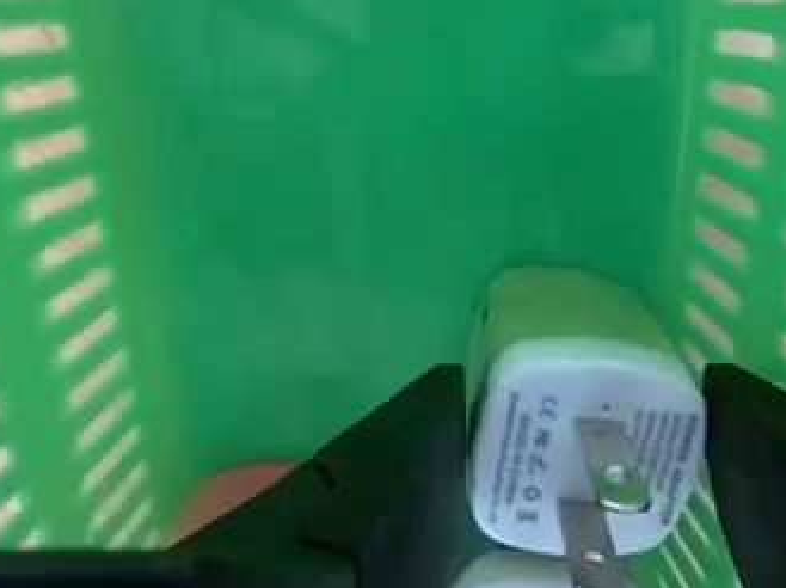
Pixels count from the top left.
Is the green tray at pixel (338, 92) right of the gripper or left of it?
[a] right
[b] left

b

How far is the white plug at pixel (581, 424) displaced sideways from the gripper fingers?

left by 2 mm

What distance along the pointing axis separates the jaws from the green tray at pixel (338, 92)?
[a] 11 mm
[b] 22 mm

b

